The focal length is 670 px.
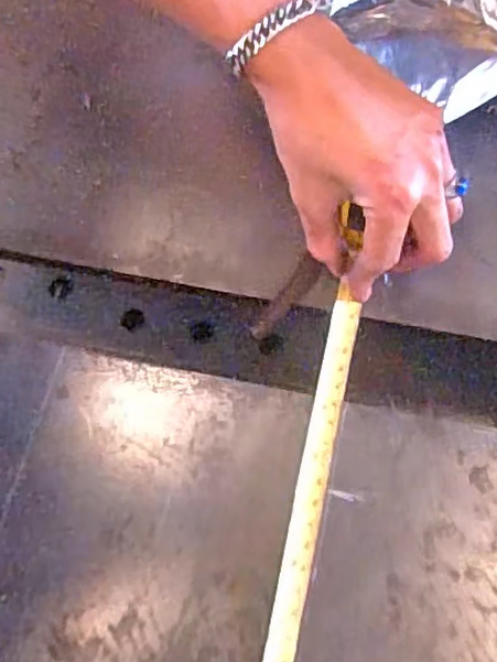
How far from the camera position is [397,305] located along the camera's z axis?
1.262ft

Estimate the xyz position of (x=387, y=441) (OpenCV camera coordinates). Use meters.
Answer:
(0.076, 0.057, 0.371)

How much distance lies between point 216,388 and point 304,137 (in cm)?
15.1

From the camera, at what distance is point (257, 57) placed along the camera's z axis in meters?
0.293

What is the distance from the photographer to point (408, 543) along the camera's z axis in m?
0.356

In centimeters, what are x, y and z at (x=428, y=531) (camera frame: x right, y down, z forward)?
(9.3, 9.9, 35.5)

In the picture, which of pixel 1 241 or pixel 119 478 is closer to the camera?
pixel 119 478

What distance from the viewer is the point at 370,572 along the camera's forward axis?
1.171 ft

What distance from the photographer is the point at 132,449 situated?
0.389m

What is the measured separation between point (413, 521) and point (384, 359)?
0.274 feet

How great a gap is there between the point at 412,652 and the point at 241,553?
0.307 ft

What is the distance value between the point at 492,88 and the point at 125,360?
25.4 cm

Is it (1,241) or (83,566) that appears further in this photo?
(1,241)

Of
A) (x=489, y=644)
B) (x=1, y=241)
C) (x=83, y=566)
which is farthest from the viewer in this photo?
(x=1, y=241)

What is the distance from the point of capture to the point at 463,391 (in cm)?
37.1

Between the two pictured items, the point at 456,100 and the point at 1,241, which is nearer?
the point at 456,100

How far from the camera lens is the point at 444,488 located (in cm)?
36.0

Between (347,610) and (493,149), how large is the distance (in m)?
0.268

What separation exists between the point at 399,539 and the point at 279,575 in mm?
62

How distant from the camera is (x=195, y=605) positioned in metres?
0.365

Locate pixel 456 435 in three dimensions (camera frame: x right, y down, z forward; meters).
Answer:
(0.113, 0.055, 0.366)

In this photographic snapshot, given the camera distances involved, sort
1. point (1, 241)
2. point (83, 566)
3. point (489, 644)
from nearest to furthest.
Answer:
point (489, 644)
point (83, 566)
point (1, 241)

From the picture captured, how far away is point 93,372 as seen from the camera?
0.401 m
